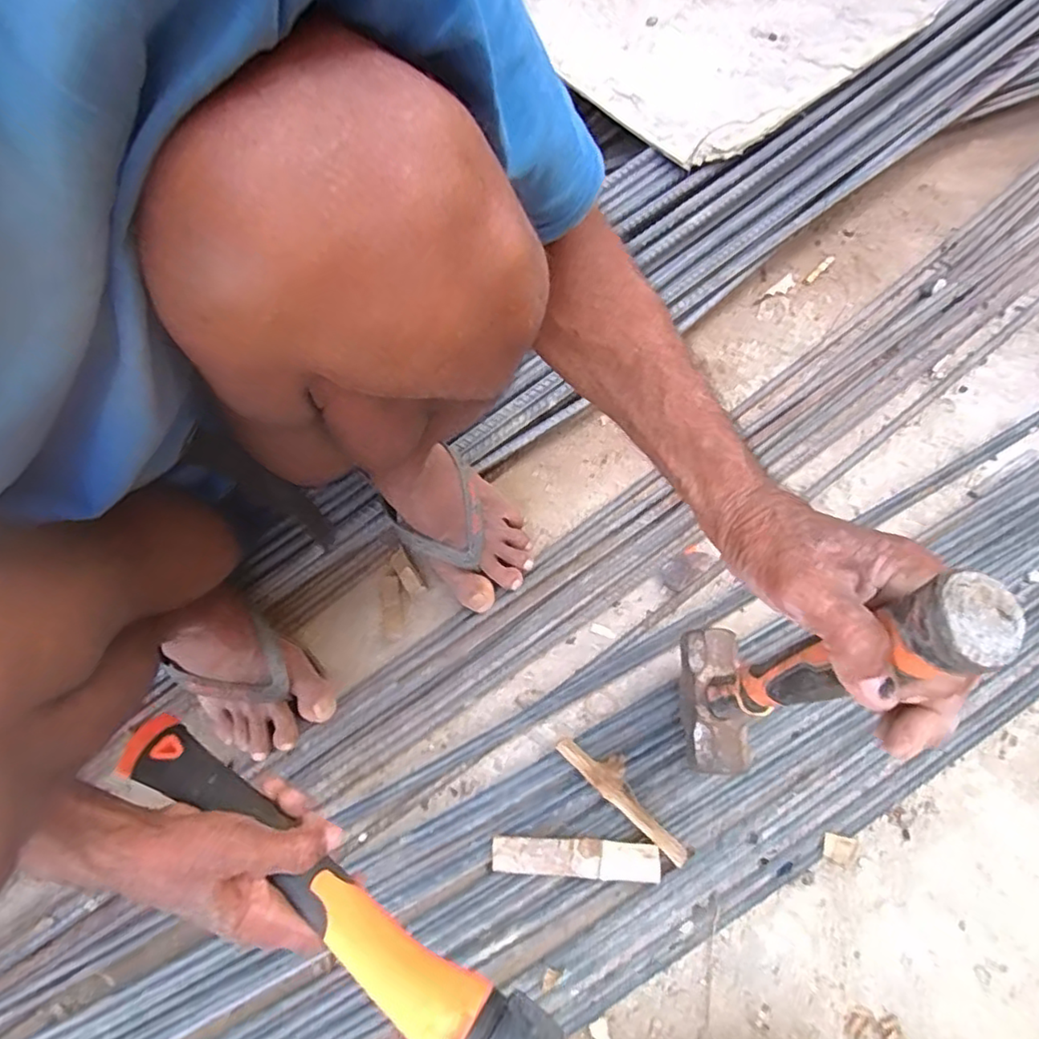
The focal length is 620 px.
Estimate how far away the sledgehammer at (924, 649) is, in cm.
37.6
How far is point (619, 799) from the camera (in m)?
0.495
